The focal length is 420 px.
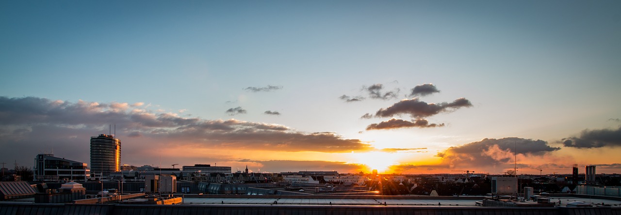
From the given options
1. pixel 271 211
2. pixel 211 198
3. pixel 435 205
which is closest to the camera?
pixel 271 211

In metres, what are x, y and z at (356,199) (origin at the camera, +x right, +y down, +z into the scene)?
(5.17, 10.43, 47.94)

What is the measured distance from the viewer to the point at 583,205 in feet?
119

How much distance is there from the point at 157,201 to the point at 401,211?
2152cm

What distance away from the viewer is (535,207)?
114 feet

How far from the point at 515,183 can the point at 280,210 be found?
27.2m

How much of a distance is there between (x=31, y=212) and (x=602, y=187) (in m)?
62.4

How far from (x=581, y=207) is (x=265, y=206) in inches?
1023

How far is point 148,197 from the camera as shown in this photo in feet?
148

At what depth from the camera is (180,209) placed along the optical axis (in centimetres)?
3388

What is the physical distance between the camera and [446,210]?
111ft

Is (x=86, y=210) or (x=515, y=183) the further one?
(x=515, y=183)

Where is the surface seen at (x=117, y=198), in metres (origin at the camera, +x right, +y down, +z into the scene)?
(-20.44, 9.69, 45.03)

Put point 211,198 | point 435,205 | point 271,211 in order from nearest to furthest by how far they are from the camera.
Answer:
point 271,211, point 435,205, point 211,198

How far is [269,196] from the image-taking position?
51031mm

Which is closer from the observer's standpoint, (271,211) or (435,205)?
(271,211)

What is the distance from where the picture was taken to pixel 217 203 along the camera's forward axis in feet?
138

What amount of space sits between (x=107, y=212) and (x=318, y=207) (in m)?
16.9

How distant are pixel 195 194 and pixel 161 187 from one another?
6345mm

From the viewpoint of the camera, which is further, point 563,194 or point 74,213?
point 563,194

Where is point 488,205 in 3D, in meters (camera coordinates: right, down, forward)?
(16.36, 9.00, 39.09)

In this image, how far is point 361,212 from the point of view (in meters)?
33.2

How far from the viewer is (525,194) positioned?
43.4m
